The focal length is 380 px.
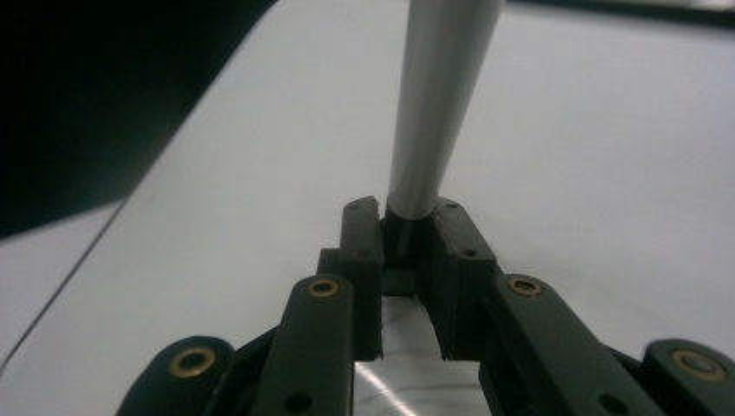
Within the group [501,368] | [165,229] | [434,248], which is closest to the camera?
[501,368]

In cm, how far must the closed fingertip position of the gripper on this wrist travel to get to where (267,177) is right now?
8.0

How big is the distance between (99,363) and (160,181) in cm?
9.1

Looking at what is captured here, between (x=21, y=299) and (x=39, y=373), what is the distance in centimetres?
15.9

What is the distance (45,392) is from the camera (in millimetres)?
176

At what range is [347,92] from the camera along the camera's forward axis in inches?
7.01

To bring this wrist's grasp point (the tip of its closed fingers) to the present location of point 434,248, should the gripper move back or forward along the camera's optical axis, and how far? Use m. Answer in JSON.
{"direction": "back", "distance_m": 0.021}

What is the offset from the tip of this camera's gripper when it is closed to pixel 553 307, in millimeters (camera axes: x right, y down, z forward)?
(24, 11, -47)

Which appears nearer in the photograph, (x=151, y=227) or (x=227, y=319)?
(x=227, y=319)

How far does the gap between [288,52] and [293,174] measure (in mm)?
79

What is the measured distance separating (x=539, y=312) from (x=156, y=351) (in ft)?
0.500

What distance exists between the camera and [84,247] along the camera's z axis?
1.136 ft

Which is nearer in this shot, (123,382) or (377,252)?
(377,252)

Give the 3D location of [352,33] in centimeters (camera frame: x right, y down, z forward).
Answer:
(-0.7, -9.0, 19.4)

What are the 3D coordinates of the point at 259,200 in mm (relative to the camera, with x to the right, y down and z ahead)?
(-47, -3, 165)

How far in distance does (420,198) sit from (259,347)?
4.6 cm

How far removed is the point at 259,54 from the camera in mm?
212

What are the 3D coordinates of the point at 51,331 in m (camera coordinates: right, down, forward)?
(-0.163, 0.064, 0.193)

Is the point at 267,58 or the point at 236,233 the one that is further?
the point at 267,58

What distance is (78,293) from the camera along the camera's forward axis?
0.638 ft

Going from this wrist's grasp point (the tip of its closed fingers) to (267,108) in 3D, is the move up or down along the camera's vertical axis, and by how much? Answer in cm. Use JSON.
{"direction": "up", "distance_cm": 5.7}

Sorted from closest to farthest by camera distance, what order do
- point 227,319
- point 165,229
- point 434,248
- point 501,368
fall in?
point 501,368
point 434,248
point 227,319
point 165,229

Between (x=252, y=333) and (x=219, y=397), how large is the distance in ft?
0.299

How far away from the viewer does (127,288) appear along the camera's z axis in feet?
0.584

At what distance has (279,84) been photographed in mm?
194

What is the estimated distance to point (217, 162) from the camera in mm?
186

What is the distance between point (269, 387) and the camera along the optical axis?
0.164 feet
